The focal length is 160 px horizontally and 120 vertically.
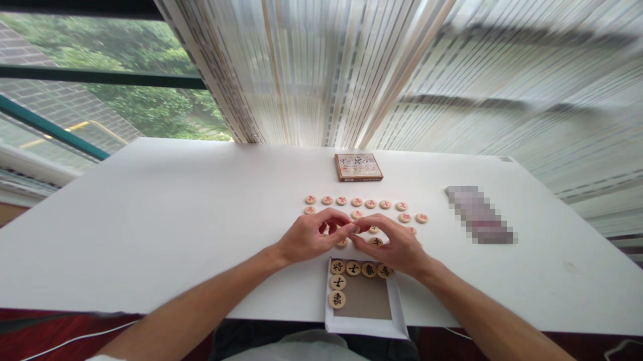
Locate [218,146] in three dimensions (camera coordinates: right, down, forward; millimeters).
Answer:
(-328, -135, 493)

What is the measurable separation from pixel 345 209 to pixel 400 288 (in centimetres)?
19.0

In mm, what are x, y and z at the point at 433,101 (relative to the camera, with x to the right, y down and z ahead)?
(285, -264, 402)

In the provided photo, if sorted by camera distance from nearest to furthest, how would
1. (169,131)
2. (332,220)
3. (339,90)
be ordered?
(332,220) < (339,90) < (169,131)

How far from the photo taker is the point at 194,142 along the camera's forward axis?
1.634 feet

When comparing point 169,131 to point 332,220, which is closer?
point 332,220

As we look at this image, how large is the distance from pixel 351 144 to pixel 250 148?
322 millimetres

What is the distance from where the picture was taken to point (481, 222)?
1.077ft

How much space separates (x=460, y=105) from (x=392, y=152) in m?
0.23

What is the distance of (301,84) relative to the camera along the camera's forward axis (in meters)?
0.35

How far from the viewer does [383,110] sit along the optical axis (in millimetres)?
376

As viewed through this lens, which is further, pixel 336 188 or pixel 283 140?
pixel 283 140

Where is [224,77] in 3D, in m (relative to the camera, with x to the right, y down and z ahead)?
(-0.194, -0.266, 0.309)

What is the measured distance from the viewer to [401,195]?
38.5cm

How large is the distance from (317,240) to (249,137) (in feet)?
1.48

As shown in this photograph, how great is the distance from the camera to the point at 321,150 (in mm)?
516

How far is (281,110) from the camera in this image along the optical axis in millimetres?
403

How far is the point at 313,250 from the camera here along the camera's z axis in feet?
0.76

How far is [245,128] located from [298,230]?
409mm

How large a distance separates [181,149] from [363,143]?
549 millimetres

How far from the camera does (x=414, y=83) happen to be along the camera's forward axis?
357 millimetres

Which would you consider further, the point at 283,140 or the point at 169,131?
the point at 169,131

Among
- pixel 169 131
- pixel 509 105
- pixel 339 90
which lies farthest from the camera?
pixel 169 131
